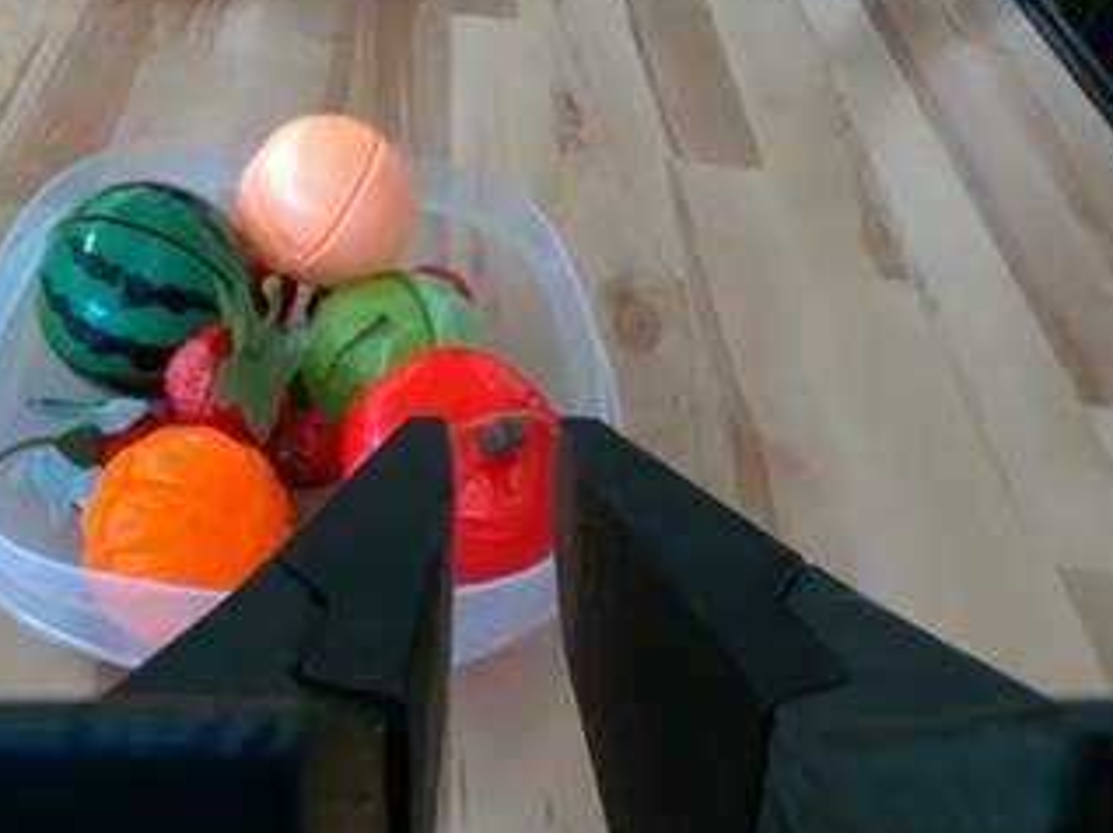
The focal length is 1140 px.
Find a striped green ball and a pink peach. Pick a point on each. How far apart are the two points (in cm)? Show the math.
Striped green ball: pixel (138, 278), depth ~ 30.5 cm
Pink peach: pixel (330, 194), depth ~ 31.3 cm
Gap across the image ~ 5.6 cm
Depth gap = 31.3 - 30.5 = 0.8 cm
Distance = sqrt(gap across the image**2 + depth gap**2) = sqrt(5.6**2 + 0.8**2) = 5.7 cm
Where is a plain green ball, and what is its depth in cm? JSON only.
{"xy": [393, 323], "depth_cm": 29.7}
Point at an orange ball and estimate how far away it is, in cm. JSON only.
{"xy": [190, 502], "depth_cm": 25.9}
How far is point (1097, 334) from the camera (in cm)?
42.0
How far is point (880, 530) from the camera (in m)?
0.340
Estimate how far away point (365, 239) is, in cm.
31.5
